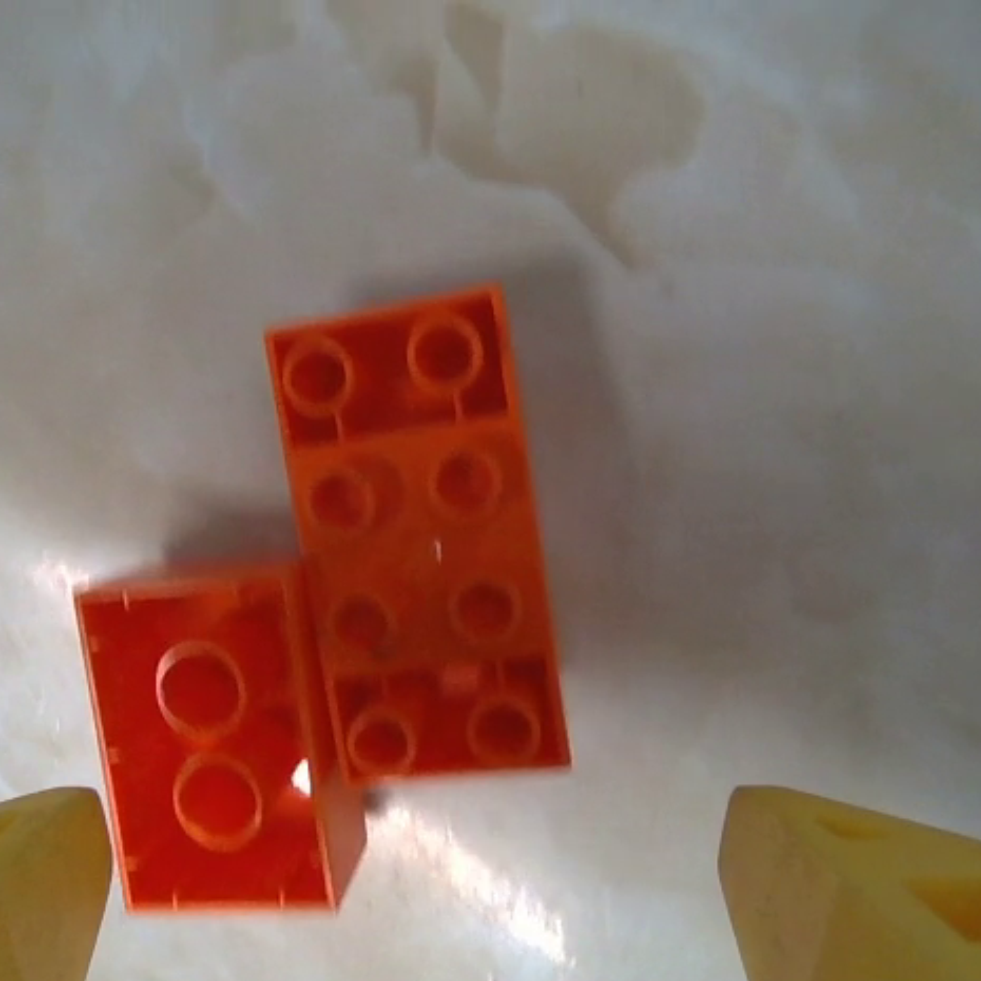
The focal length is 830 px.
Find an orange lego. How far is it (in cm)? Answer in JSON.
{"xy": [233, 806], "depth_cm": 11.6}
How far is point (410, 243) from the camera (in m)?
0.122
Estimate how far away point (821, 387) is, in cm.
11.5
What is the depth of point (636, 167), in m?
0.116
